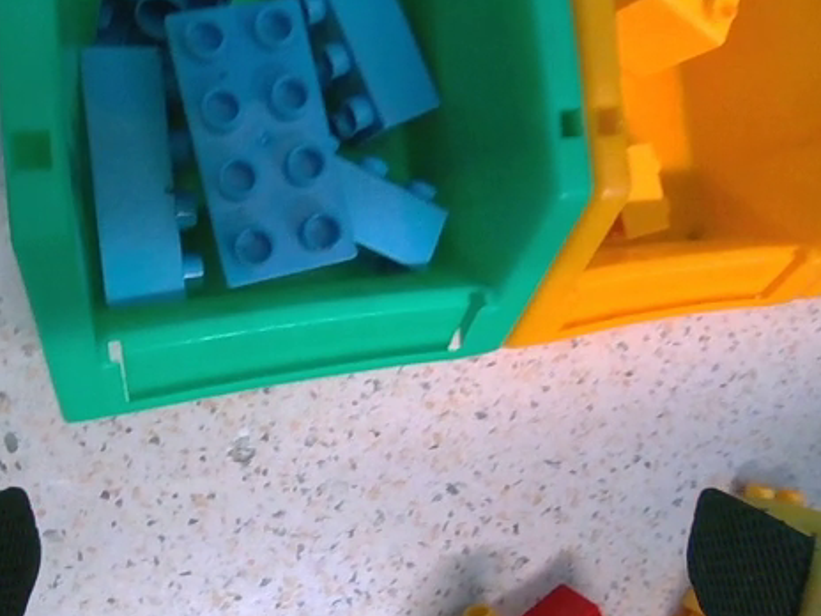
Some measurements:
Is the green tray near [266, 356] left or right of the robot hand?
Left.

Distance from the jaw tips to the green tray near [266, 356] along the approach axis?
3.0 inches.

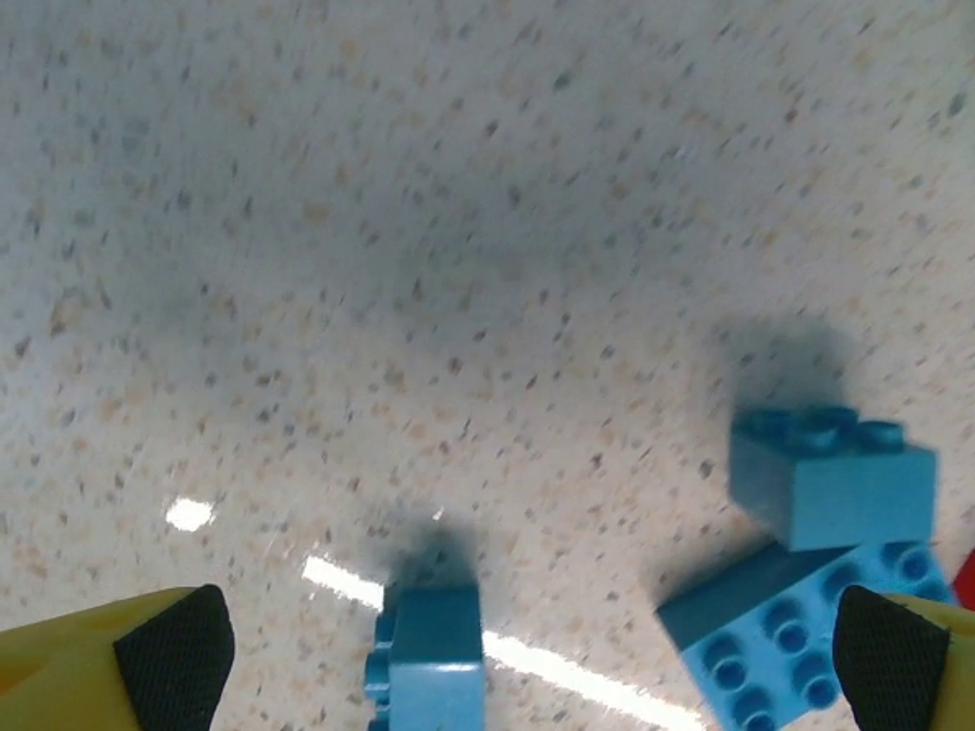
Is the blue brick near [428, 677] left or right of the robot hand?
Left.

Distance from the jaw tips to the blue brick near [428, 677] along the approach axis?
0.7 inches.

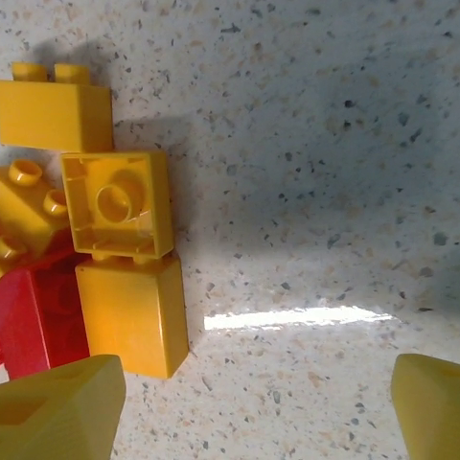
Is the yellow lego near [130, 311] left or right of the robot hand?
Left.

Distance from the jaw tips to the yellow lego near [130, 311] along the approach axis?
1.1 inches.

